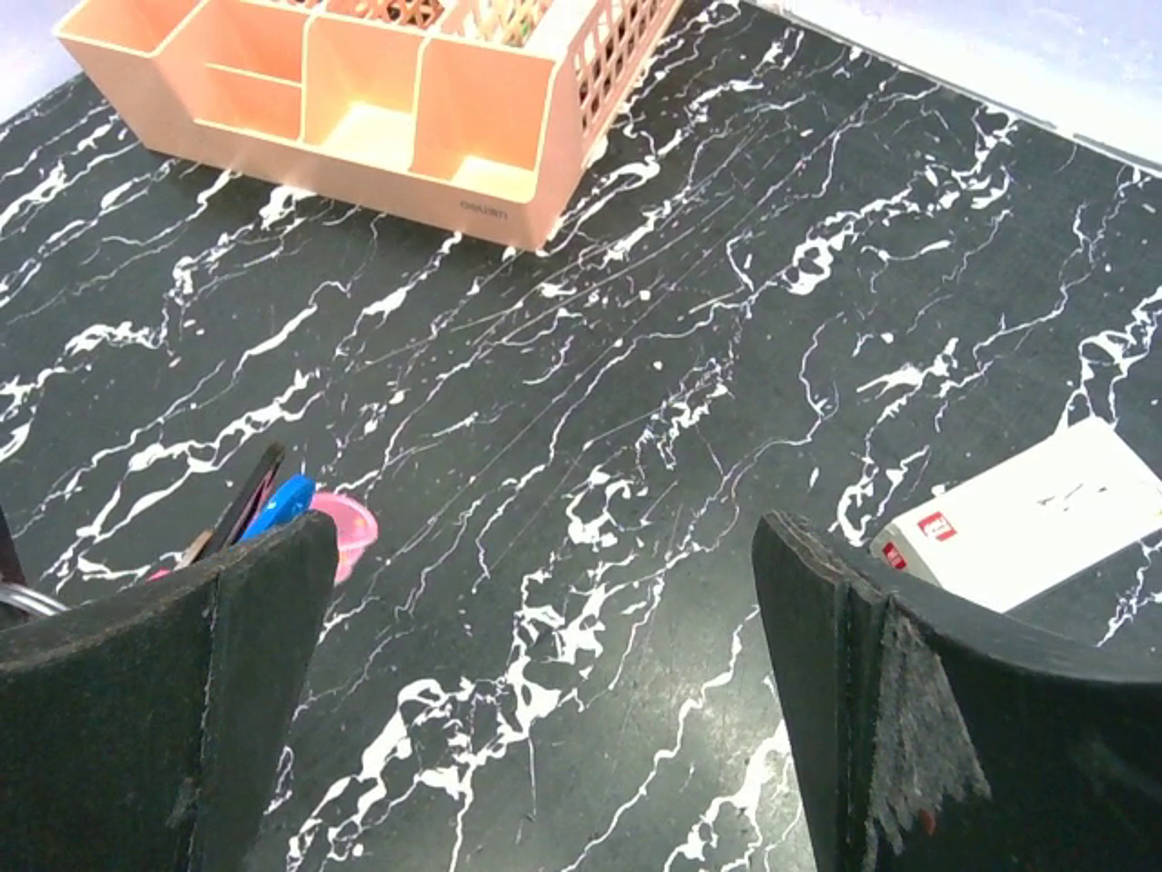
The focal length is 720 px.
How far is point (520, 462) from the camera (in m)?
0.377
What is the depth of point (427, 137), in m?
0.427
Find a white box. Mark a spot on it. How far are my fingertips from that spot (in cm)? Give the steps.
Where the fingertips would meet: at (543, 523), depth ~ 14.9 cm
White box: at (1014, 531), depth ~ 30.0 cm
Forward = object depth - fingertip depth = 30.0 - 14.9 = 15.1 cm
Right of the fingertips ~ 19.1 cm
Down from the fingertips ~ 2.1 cm
Total distance = sqrt(forward**2 + right**2 + down**2) = sqrt(15.1**2 + 19.1**2 + 2.1**2) = 24.4 cm
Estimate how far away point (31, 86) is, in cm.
56.2
